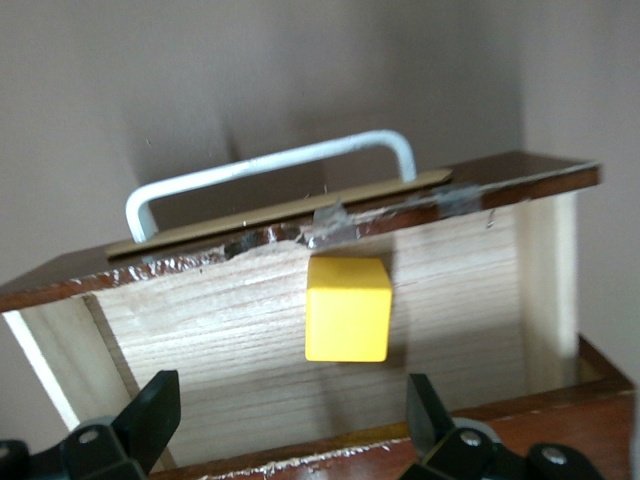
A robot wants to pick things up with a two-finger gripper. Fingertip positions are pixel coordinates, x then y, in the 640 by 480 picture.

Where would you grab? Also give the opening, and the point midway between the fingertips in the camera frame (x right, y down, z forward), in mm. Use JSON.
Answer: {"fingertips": [[289, 301], [398, 302]], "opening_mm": 70, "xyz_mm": [14, 39, 250]}

